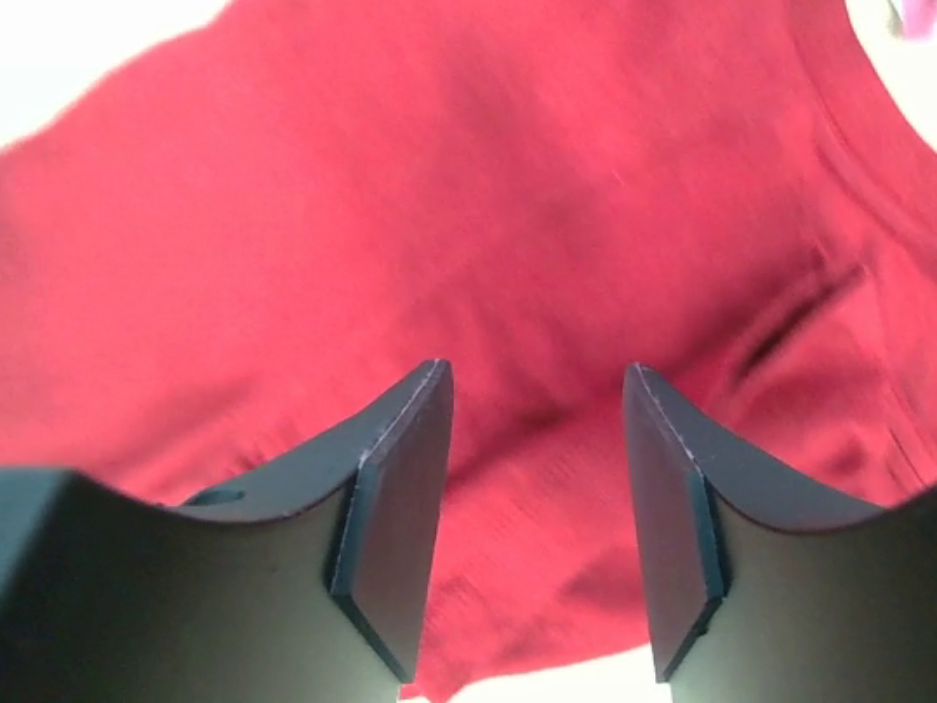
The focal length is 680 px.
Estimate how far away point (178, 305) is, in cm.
23.1
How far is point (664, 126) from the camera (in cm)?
18.6
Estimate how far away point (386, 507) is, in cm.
9.2
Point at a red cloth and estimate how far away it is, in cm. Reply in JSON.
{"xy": [546, 138], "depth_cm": 19.4}
